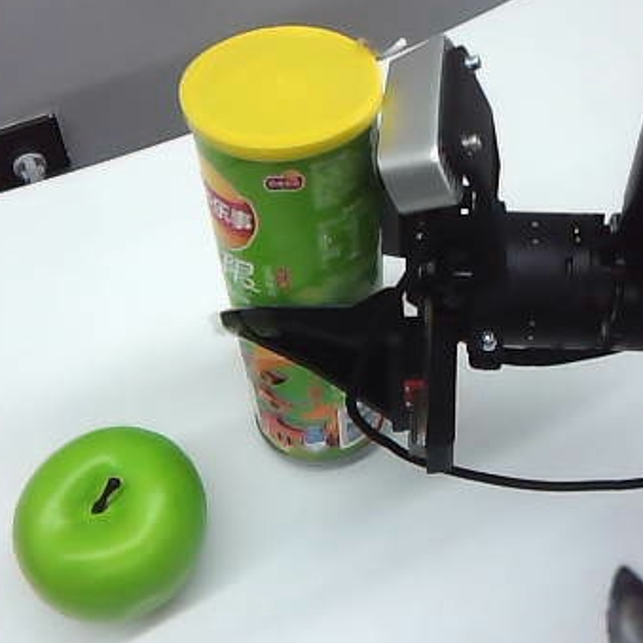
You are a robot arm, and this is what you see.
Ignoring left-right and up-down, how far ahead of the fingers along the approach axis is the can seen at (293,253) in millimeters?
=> 211 mm.
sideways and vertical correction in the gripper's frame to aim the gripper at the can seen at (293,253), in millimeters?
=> Left: 15 mm; down: 73 mm.
